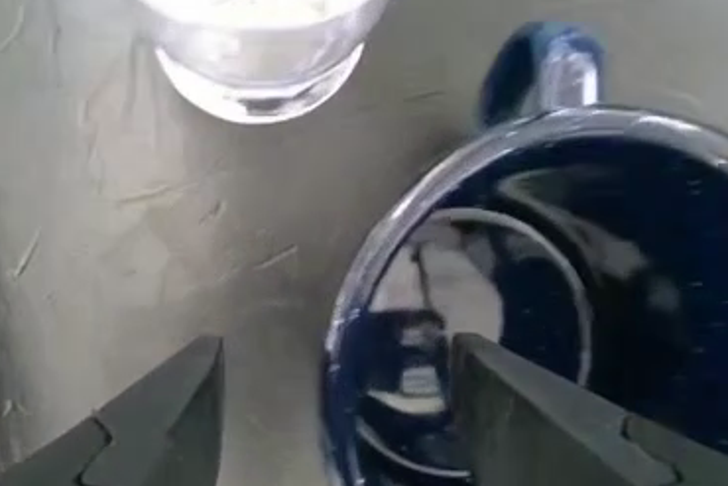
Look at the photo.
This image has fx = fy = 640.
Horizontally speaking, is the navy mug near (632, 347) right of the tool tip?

Yes.

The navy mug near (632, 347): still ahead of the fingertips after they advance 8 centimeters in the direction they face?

No.

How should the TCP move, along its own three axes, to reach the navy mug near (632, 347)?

Right: 8.5 centimeters, down: 2.6 centimeters, forward: 5.7 centimeters.

